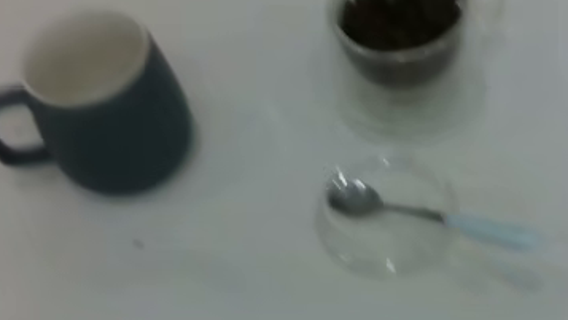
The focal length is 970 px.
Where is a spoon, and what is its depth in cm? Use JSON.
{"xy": [354, 198], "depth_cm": 59.7}
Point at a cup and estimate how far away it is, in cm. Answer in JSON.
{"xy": [99, 89], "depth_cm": 58.8}
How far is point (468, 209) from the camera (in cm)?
58.6
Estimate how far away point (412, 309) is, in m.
0.56
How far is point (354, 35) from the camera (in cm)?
57.9
